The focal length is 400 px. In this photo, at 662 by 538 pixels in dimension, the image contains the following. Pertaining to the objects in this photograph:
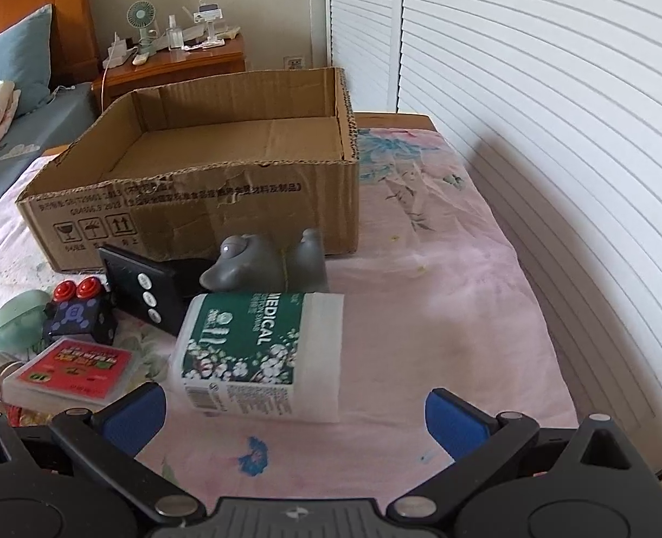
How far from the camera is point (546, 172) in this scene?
408 millimetres

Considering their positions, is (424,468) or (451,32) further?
(451,32)

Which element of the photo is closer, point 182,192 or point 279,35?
point 182,192

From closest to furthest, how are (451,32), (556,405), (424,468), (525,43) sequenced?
1. (424,468)
2. (556,405)
3. (525,43)
4. (451,32)

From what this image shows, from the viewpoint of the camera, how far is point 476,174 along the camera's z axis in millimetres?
567

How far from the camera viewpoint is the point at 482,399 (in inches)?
7.97

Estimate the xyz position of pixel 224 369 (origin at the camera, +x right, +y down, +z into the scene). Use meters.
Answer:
(-0.048, 0.045, 0.177)

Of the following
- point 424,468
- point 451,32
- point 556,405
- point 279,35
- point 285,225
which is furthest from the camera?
point 279,35

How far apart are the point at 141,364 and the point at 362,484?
0.14m

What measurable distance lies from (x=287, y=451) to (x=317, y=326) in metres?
0.07

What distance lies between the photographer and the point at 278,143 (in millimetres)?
395

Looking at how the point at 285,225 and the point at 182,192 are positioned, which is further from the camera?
the point at 285,225

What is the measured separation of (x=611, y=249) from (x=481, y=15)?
34.4 centimetres

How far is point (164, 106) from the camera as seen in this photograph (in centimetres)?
42.3

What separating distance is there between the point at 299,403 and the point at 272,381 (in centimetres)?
1.6

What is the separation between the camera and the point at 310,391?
0.565 feet

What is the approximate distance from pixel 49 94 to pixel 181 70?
43.5cm

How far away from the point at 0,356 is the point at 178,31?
1.29 meters

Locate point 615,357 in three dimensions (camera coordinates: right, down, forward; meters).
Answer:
(0.290, 0.083, 0.330)

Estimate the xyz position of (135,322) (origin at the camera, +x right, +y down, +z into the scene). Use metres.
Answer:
(-0.130, 0.035, 0.247)

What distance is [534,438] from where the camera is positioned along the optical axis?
7.8cm

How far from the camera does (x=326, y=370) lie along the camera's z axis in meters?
0.17

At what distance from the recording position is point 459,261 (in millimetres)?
278
